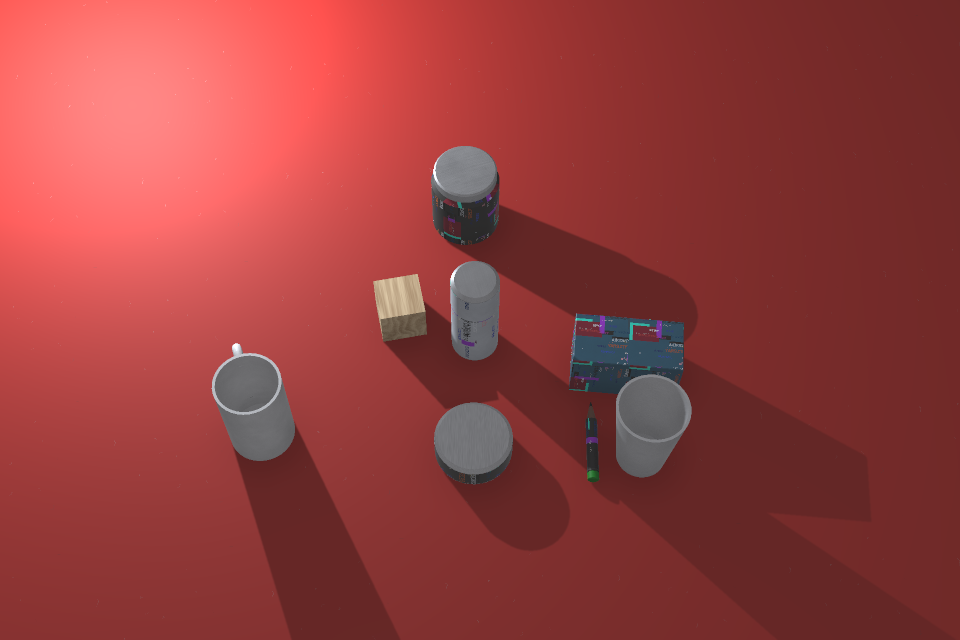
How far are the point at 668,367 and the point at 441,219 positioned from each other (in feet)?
1.077

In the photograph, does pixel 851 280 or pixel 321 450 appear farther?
pixel 851 280

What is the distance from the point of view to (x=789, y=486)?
134.6 cm

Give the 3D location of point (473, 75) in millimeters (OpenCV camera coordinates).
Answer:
(-9, -322, 1639)

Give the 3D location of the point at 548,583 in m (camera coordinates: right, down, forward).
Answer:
(0.071, 0.273, 1.289)

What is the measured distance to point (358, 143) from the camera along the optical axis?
1580mm

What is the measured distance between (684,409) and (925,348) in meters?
0.346

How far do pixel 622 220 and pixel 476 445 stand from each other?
0.367 metres

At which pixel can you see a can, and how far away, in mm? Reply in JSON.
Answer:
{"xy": [474, 309], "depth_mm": 1320}

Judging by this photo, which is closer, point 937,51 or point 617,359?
point 617,359

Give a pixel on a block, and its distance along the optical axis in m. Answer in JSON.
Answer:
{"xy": [400, 307], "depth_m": 1.398}

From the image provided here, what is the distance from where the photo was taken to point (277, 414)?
129.3cm

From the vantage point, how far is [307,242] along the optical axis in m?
1.503

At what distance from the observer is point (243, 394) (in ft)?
4.453

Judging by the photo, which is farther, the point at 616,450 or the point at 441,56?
the point at 441,56

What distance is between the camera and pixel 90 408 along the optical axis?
1388 mm

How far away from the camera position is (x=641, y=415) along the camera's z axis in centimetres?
134.3

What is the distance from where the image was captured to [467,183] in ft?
4.672

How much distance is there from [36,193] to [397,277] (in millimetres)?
482
